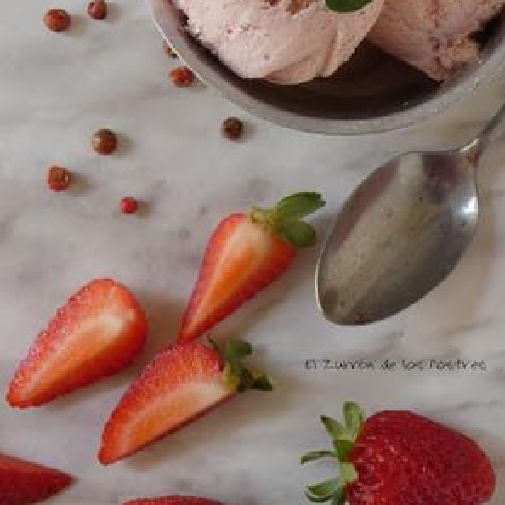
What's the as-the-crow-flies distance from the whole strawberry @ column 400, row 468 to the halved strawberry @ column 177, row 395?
Around 5.8 cm

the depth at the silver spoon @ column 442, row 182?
Around 46.6 cm

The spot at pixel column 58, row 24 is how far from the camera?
Around 47.1 cm

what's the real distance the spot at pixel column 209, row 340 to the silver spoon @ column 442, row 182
Around 7.1 cm

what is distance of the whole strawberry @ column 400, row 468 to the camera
Around 45.6 cm

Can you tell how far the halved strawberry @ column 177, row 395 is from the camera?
Around 46.7 cm

